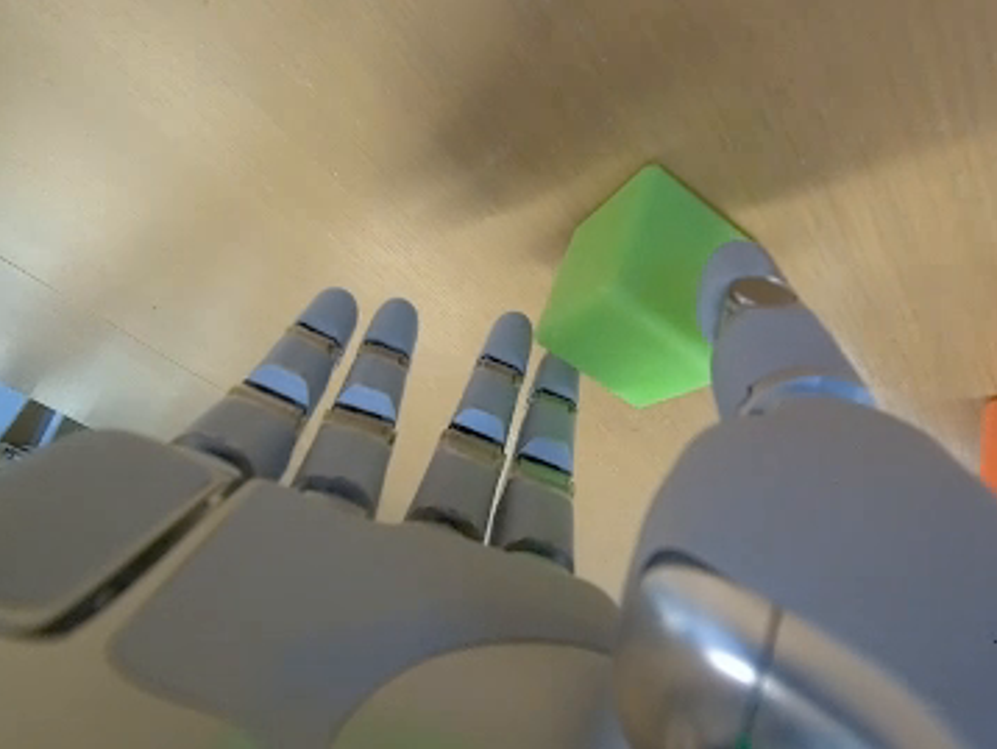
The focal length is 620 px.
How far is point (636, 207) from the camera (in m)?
0.16
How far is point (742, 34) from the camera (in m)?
0.13
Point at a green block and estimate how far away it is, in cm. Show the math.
Pixel: (616, 321)
Edges: (607, 388), (690, 190)
Size in the image = sqrt((690 - 607)^2 + (388 - 190)^2) = 215 px
Physical size: about 5.4 cm
Distance from the camera = focal length * physical size / size in the image = 620 * 5.4 / 215 = 15.6 cm
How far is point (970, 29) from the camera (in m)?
0.12
